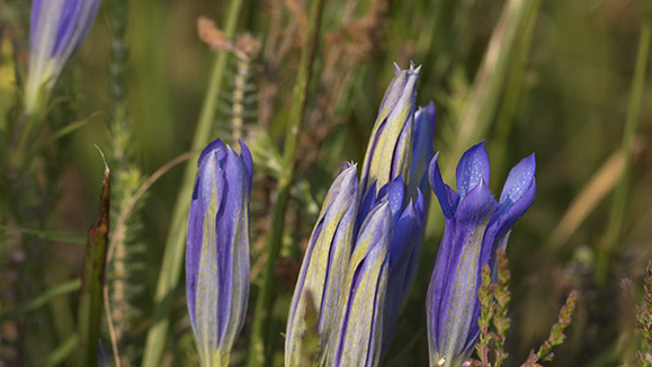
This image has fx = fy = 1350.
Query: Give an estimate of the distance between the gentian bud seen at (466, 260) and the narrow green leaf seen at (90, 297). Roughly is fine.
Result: ~6 centimeters
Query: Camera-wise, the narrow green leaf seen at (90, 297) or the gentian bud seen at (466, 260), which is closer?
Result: the gentian bud
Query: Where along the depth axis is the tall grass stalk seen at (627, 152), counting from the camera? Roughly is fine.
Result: ~25 centimeters
